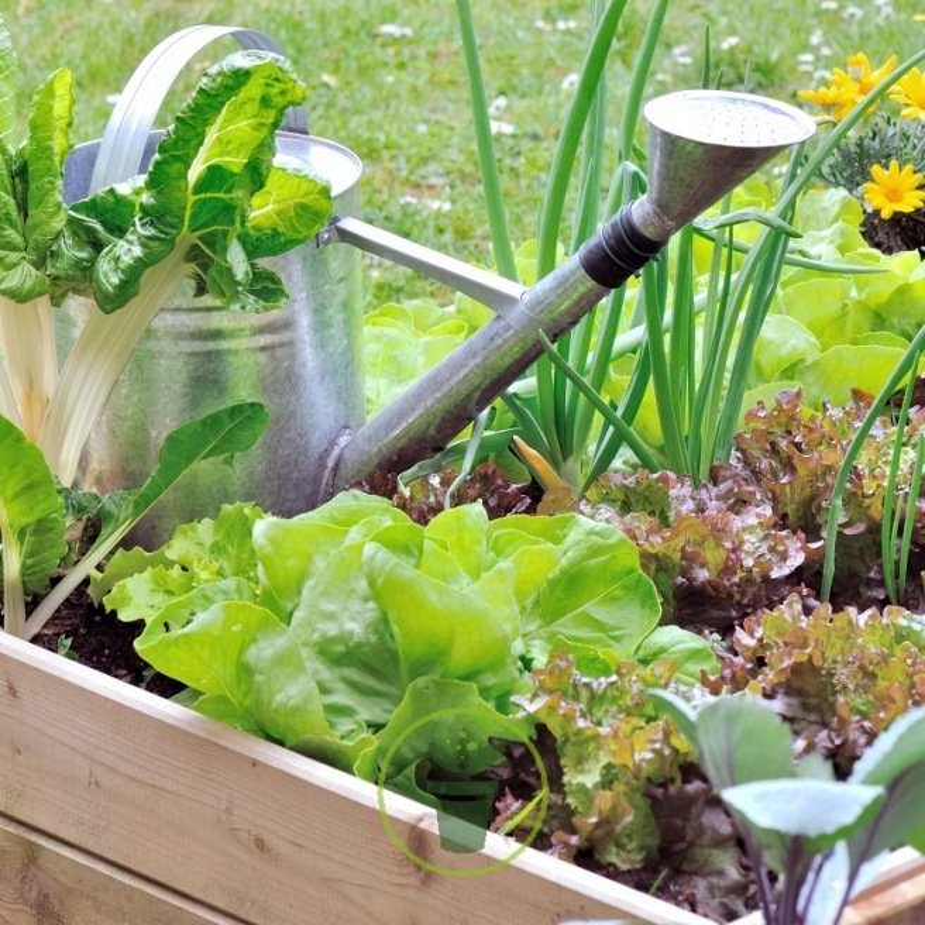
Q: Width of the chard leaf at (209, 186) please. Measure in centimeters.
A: 10.3 cm
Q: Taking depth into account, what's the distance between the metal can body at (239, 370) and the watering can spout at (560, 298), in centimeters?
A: 21.5 cm
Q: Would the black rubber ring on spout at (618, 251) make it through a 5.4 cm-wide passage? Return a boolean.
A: true
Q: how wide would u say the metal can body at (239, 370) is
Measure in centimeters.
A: 23.5 cm
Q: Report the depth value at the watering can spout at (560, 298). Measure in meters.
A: 1.499 m
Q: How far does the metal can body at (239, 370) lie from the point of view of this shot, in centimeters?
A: 155.6 cm
